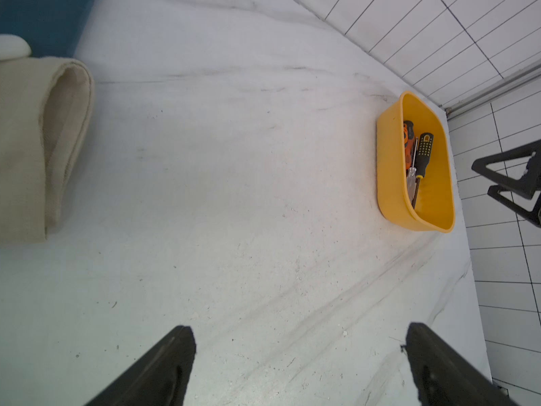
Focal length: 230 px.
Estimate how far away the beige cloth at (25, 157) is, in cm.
15.9
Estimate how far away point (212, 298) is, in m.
0.23
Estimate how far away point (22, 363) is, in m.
0.16
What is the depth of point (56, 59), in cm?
16.8
